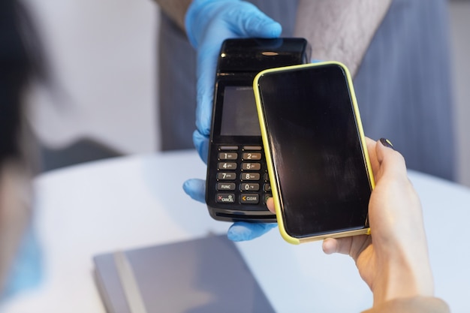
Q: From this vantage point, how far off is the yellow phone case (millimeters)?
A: 771 mm
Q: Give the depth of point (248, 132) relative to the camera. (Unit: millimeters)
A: 840 mm
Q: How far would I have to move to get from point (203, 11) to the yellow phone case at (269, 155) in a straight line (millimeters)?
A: 347 mm
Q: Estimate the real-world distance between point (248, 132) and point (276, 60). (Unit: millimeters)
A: 78 mm
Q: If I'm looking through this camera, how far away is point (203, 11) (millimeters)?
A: 1064 mm
